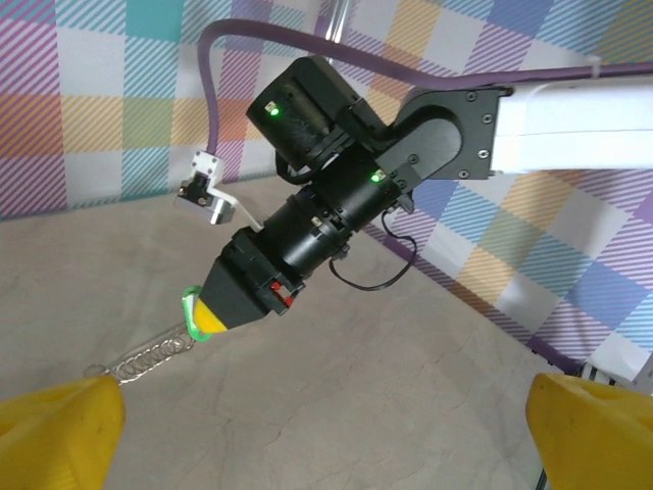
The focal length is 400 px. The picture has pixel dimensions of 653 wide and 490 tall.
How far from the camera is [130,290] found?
0.521 metres

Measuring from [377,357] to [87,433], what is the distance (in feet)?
1.659

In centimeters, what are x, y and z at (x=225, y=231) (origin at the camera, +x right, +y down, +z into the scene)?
(-16.4, -2.6, 69.6)

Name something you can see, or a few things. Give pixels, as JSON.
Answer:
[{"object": "chain", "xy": [144, 357]}]

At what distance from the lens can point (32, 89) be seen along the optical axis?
0.518 m

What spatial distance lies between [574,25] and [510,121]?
0.510 meters

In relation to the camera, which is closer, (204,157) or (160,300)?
(204,157)

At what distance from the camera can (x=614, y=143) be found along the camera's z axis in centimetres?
24.4

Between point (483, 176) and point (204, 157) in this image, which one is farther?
point (204, 157)

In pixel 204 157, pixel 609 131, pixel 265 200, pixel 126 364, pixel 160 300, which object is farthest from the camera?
pixel 265 200

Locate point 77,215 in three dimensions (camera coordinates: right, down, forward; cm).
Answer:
(-37.5, -4.7, 61.1)

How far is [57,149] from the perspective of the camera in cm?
58.2

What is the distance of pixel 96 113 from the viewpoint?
0.595m

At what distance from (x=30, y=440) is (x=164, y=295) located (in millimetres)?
492

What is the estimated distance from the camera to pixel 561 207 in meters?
0.670

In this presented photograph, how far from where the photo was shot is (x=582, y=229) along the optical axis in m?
0.659

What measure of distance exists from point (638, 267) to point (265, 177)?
0.747m

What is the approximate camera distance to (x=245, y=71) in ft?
2.477
